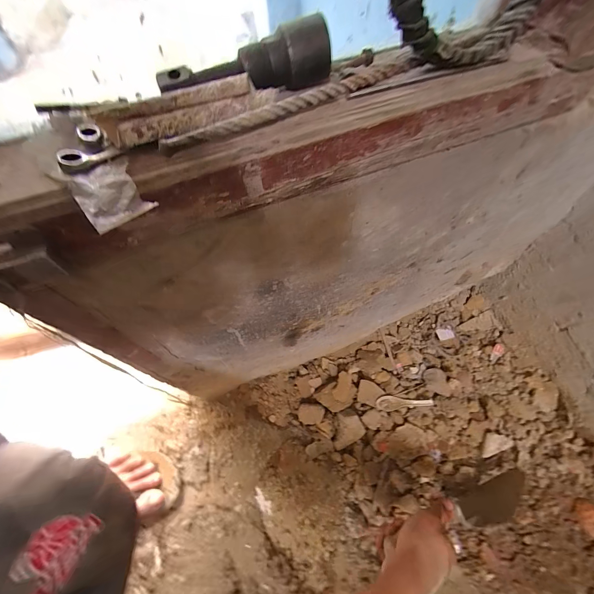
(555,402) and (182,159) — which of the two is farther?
(555,402)

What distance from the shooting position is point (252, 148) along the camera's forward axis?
189 mm

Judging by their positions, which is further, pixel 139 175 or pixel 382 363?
pixel 382 363

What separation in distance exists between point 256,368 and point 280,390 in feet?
0.354

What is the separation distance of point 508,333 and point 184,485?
31.07 inches

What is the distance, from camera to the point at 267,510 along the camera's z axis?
1.636 feet

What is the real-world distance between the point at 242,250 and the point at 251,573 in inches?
20.72

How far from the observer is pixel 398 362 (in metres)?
0.634

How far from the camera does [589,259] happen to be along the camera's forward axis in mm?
471

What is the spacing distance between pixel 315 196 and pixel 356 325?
1.196 feet

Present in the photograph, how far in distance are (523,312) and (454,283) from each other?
21.8 cm

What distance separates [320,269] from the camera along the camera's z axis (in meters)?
0.336

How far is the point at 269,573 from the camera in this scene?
433mm

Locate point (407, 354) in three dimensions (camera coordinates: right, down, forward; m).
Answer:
(0.259, 0.137, 0.650)

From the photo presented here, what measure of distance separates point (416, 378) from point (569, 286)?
32.7 centimetres

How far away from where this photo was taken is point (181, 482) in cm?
52.8

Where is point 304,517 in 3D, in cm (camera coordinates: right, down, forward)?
(1.3, 40.2, 49.1)

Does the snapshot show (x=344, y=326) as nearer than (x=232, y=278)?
No

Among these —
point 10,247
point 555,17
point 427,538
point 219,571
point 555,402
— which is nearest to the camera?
point 10,247

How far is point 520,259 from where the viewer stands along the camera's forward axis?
583 millimetres

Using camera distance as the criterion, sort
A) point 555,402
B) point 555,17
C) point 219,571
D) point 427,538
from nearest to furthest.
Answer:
point 555,17 → point 427,538 → point 219,571 → point 555,402

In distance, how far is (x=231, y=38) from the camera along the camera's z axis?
0.279 m

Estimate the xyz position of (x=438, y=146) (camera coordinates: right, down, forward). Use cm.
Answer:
(12.2, -13.1, 24.4)
